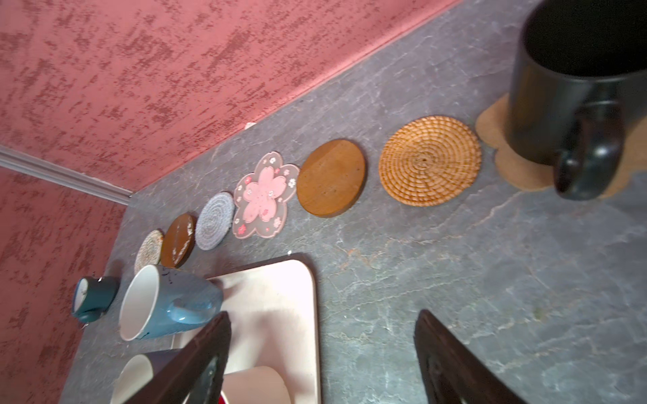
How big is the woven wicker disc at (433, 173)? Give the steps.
True size ≈ 10.4 cm
Opposite edges: (414, 121), (444, 202)
Size in the image = sqrt((444 - 414)^2 + (202 - 121)^2) = 86 px
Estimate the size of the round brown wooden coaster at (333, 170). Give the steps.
True size ≈ 11.0 cm
Opposite edges: (316, 216), (347, 140)
Size in the image = sqrt((347 - 316)^2 + (216 - 140)^2) = 82 px
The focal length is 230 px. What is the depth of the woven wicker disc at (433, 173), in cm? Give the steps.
Depth = focal length * true size / size in the image = 230 * 10.4 / 86 = 27.8 cm
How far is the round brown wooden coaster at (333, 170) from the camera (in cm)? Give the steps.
Depth = focal length * true size / size in the image = 230 * 11.0 / 82 = 30.9 cm
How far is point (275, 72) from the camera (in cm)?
42.6
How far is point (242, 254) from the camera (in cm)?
37.2
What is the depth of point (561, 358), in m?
0.163
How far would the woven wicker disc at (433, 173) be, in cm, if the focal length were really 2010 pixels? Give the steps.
Depth = focal length * true size / size in the image = 2010 * 10.4 / 86 = 243.1 cm
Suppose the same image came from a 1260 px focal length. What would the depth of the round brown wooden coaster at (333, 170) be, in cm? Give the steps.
Depth = focal length * true size / size in the image = 1260 * 11.0 / 82 = 169.0 cm
